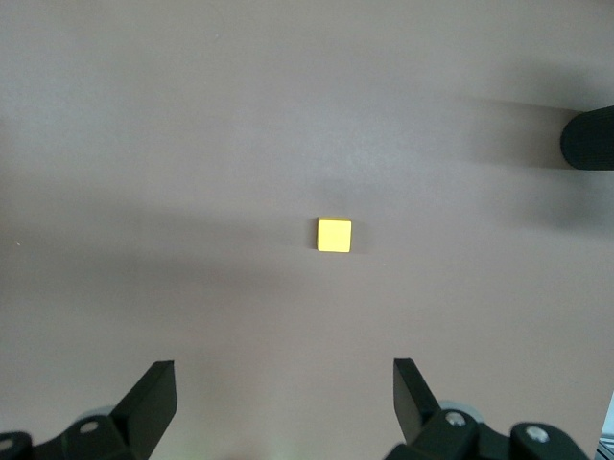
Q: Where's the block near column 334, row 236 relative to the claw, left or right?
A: To line up with the block near column 334, row 236, the gripper must shift right.
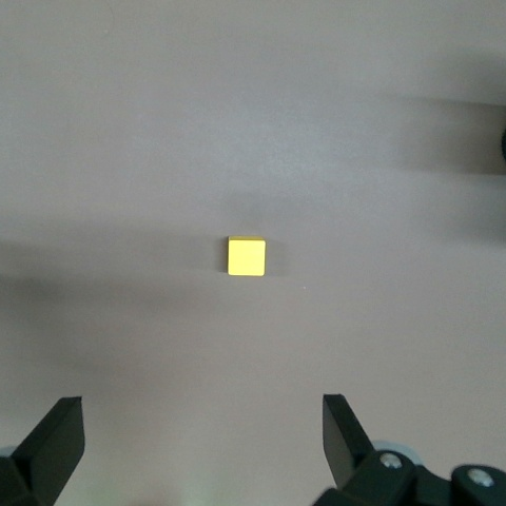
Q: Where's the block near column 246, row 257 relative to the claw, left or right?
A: To line up with the block near column 246, row 257, the gripper must shift right.
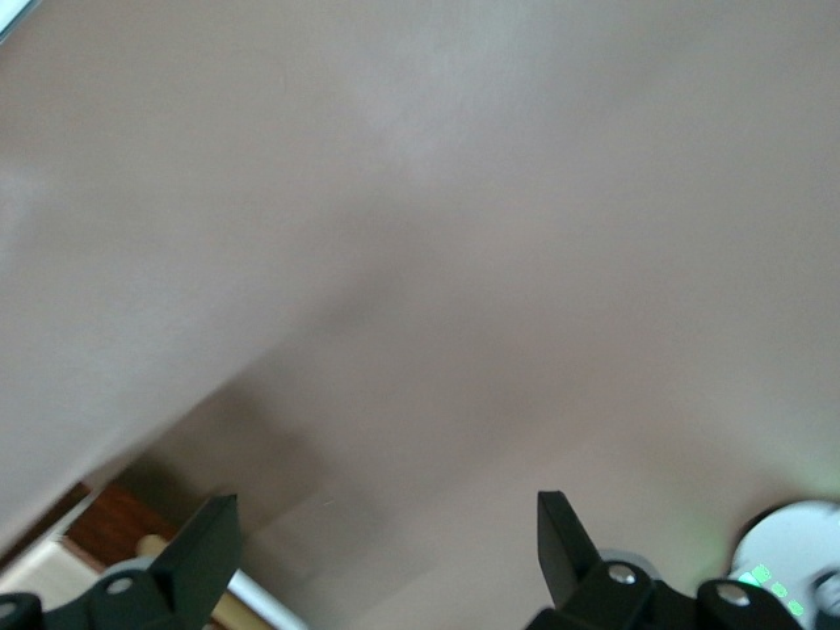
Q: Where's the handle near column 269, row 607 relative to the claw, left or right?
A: To line up with the handle near column 269, row 607, the gripper must shift left.
